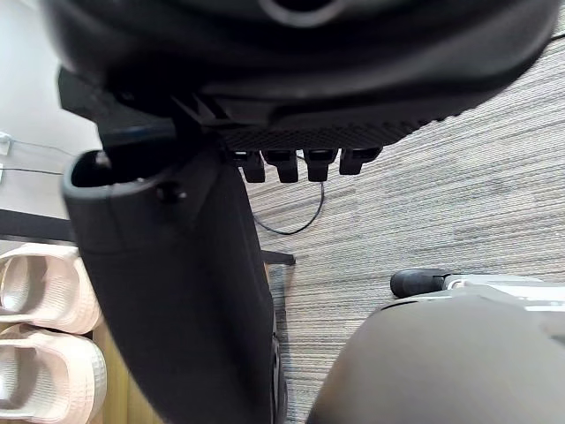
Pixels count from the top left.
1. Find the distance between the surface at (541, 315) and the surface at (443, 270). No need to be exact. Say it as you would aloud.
Forty-one centimetres
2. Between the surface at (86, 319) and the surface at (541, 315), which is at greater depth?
The surface at (86, 319)
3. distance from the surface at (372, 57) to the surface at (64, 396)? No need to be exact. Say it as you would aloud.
Thirty-six centimetres
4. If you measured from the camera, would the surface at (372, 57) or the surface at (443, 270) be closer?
The surface at (372, 57)
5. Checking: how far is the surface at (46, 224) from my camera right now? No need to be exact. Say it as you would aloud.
Twenty-seven centimetres
